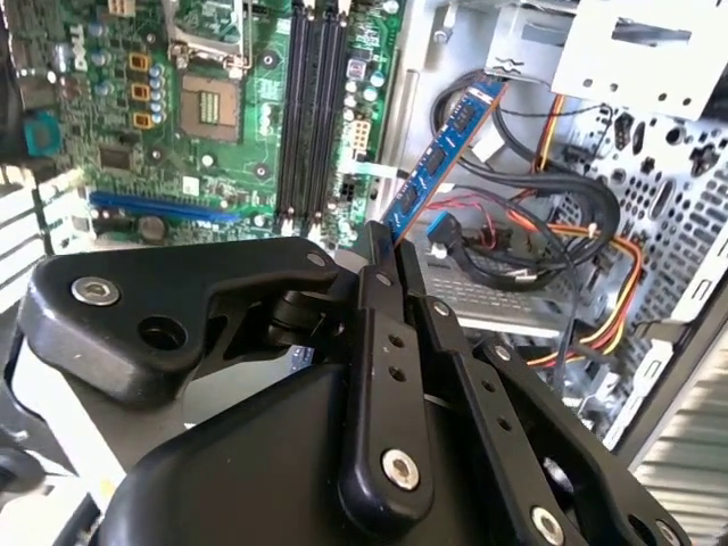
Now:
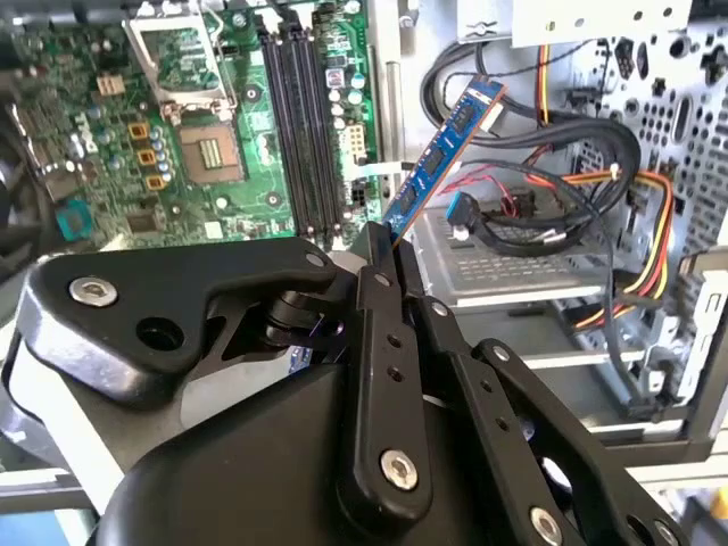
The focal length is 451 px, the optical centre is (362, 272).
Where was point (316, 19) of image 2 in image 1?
[354, 7]
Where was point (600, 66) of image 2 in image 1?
[597, 132]
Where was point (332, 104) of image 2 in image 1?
[347, 94]
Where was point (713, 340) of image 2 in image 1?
[643, 402]
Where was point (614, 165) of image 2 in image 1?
[593, 224]
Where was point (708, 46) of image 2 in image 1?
[700, 141]
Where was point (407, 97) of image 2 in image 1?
[418, 108]
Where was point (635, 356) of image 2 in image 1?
[572, 402]
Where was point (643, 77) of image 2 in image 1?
[635, 153]
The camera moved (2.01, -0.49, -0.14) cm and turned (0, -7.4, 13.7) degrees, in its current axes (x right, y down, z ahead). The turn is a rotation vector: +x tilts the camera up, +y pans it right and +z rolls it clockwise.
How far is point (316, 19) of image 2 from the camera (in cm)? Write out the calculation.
Same point in image 1: (354, 7)
Lens distortion: small
With the camera's turn undone = (354, 7) rotated by (0, 7.4, -13.7) degrees = (349, 10)
Disparity in x = 349 - 316 = 33 px
Pixels from centre = 349 - 362 = -13 px
Depth = (focal length * move right - pixels from centre * move ahead) / disparity = (451 * 2.01 - (-13) * (-0.14)) / 33 = (906.51 - 1.82) / 33 = 904.69 / 33 = 27.4 cm
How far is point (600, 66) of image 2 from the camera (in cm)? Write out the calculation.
Same point in image 1: (597, 132)
Lens distortion: small
With the camera's turn undone = (597, 132) rotated by (0, 7.4, -13.7) degrees = (632, 59)
Disparity in x = 632 - 600 = 32 px
Pixels from centre = 632 - 362 = 270 px
Depth = (focal length * move right - pixels from centre * move ahead) / disparity = (451 * 2.01 - 270 * (-0.14)) / 32 = (906.51 - (-37.8)) / 32 = 944.31 / 32 = 29.5 cm
